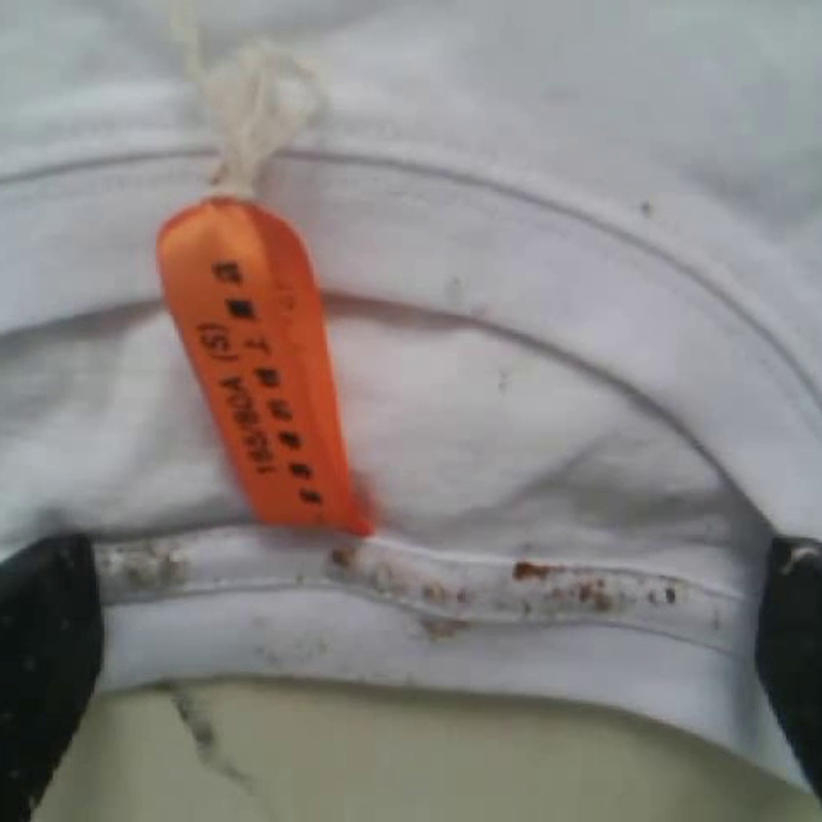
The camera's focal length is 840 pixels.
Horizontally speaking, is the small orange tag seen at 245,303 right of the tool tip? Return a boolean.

false

